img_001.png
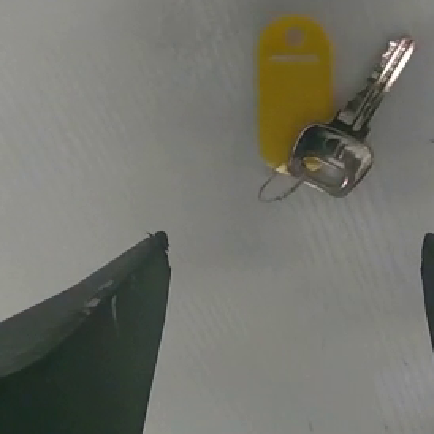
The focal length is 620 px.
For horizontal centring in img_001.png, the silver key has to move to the left.
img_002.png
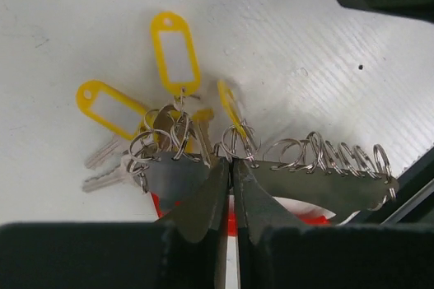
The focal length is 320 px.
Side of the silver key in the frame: left.
